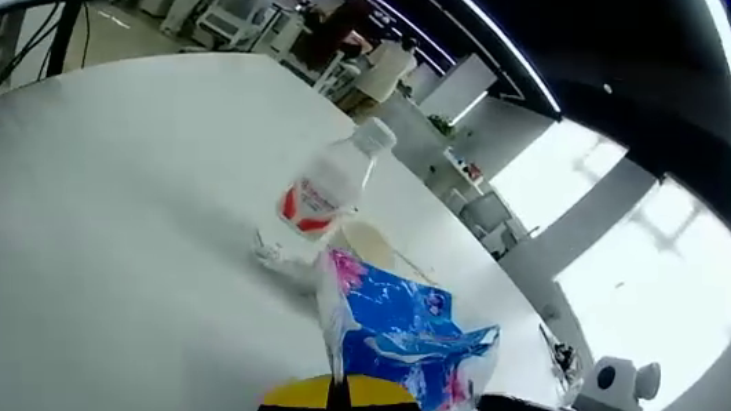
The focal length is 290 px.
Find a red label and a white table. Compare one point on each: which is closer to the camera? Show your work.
Red label: pixel (309, 208), depth ≈ 24.6 cm
White table: pixel (97, 262), depth ≈ 16.9 cm
Compare the depths: 16.9 < 24.6
Closer to the camera: white table
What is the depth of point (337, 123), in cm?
81.4
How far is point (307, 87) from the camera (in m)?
0.894
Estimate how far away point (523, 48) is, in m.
2.866
